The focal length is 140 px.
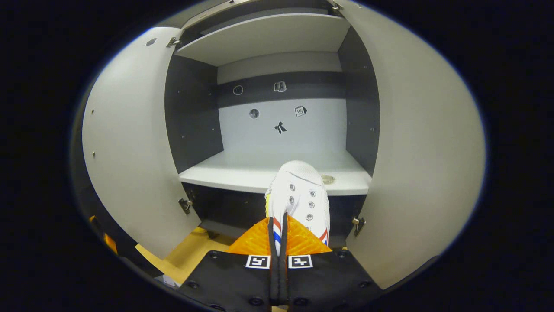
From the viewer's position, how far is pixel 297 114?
44.6 centimetres

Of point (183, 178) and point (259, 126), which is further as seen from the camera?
point (259, 126)

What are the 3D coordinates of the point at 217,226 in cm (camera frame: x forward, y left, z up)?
(34.8, 18.6, -23.2)

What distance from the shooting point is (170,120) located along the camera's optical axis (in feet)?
0.891

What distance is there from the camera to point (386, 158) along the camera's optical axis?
0.154 metres

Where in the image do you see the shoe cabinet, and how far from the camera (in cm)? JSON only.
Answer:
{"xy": [274, 167], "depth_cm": 35.0}

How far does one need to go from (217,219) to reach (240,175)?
22.3 cm

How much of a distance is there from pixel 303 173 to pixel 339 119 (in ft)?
1.153

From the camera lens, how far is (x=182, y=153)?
33.1 centimetres

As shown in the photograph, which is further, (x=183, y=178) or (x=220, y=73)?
(x=220, y=73)

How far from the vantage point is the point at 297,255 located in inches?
2.65

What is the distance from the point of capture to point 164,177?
0.846 ft

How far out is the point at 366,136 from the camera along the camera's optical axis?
0.269 metres

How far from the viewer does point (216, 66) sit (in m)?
0.409

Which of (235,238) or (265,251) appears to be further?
(235,238)

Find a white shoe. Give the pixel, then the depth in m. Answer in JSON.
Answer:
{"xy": [301, 195], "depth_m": 0.162}

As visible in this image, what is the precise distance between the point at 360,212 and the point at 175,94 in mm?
565

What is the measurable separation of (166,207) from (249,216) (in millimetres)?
258

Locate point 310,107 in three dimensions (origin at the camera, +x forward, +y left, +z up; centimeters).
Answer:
(42.8, -10.9, 20.0)
